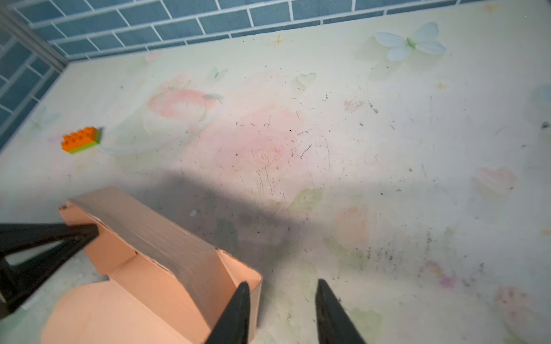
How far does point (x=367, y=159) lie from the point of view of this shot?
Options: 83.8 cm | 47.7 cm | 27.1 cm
27.1 cm
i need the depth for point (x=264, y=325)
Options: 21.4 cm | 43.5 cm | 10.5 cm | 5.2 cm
21.4 cm
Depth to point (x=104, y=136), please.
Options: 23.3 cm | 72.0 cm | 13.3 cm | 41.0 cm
41.0 cm
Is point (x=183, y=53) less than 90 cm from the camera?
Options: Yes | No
Yes
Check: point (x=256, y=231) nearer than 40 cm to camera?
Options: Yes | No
Yes
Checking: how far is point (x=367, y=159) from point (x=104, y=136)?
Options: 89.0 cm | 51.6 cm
51.6 cm
